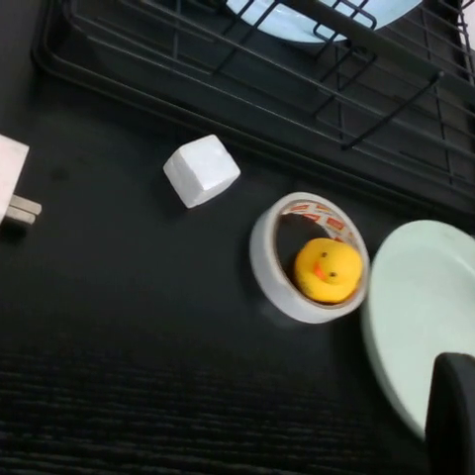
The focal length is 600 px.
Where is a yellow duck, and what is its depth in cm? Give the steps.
Pixel: (327, 267)
Edges: (295, 260), (358, 281)
Apparent size = √((358 - 295)² + (281 - 260)²) = 66 px
True size ≈ 4.7 cm
Distance from the camera = focal length × true size / apparent size = 600 × 4.7 / 66 = 42.7 cm
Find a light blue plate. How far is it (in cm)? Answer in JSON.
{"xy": [285, 24], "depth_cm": 48.1}
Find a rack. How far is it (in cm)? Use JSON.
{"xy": [321, 98], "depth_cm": 50.3}
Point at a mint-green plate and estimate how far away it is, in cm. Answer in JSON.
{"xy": [441, 296], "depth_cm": 51.2}
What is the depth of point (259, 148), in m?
0.450
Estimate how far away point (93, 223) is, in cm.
35.6
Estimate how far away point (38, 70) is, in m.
0.379
